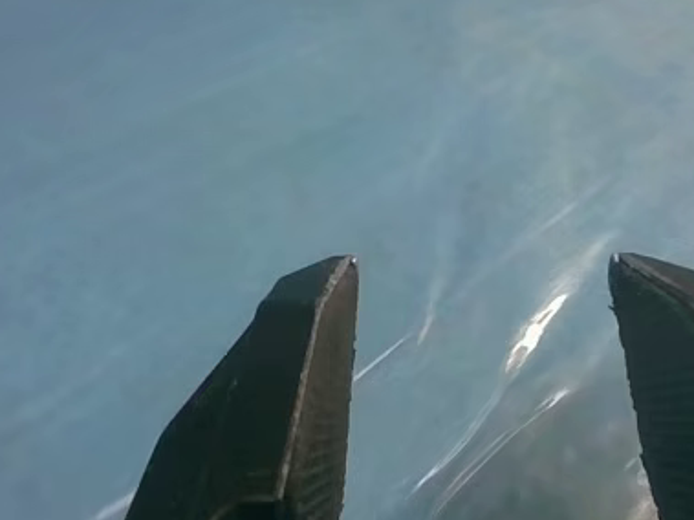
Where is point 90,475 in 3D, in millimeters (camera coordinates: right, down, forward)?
(-50, 42, 146)

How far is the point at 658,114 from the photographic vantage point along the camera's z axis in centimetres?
24.8

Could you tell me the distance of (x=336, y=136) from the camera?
22.3 cm

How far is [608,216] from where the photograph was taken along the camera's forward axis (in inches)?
8.19

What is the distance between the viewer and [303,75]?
0.243 m

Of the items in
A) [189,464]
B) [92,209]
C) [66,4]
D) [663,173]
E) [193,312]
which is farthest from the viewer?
[66,4]

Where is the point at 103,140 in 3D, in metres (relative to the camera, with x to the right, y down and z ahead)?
(-0.071, -0.035, 0.213)

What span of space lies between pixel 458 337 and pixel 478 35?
0.488ft

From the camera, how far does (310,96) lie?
0.237 meters

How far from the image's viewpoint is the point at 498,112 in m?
0.240

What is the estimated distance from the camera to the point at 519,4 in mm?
295

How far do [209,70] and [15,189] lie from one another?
0.076 m

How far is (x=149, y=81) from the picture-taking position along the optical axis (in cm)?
23.4

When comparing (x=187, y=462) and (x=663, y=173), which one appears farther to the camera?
(x=663, y=173)

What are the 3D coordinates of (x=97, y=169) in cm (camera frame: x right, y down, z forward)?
(-6.9, -2.6, 20.5)

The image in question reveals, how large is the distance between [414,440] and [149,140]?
120 mm

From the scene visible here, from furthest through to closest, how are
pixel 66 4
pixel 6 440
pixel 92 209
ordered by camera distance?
1. pixel 66 4
2. pixel 92 209
3. pixel 6 440

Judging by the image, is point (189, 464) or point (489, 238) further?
point (489, 238)

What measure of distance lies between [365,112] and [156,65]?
72mm

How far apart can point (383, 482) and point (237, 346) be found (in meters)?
0.079

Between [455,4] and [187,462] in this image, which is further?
[455,4]

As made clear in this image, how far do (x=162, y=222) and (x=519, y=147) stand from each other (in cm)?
11.3

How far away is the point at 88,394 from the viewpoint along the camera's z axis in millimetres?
158
